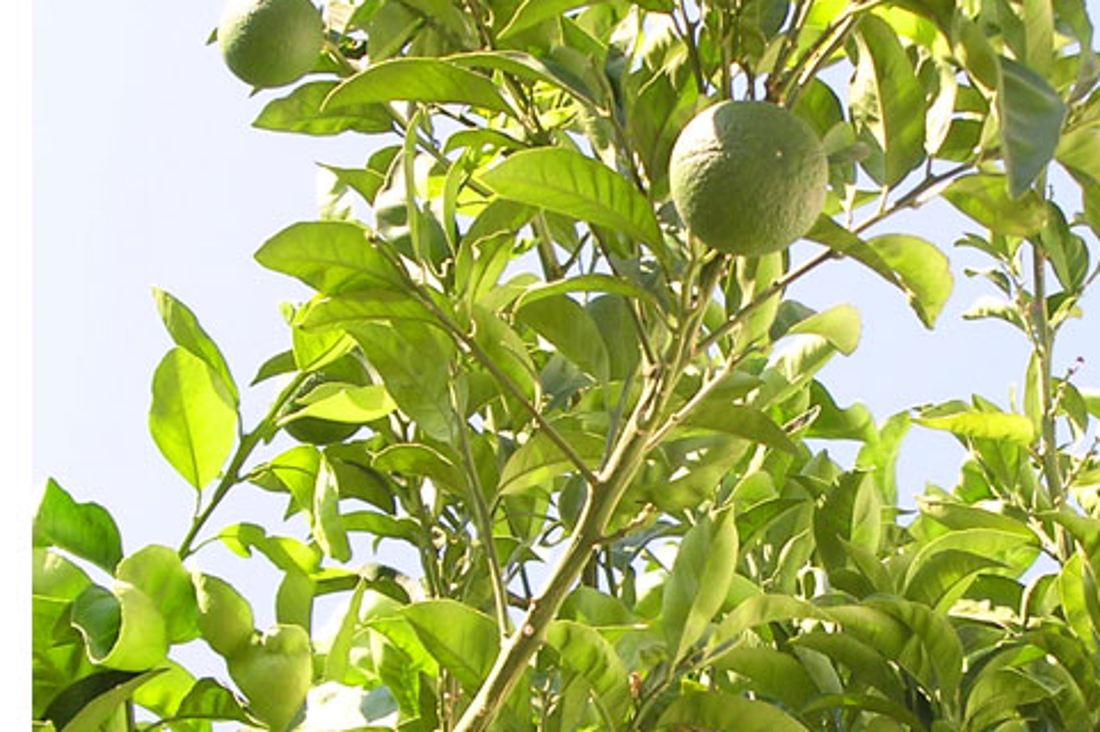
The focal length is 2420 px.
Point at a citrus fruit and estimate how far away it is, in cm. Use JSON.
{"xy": [748, 177], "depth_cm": 102.2}
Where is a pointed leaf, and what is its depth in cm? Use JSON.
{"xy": [575, 191], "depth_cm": 109.0}
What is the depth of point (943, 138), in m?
1.137
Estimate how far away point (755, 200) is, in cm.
102.5
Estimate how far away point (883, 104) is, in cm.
115.1
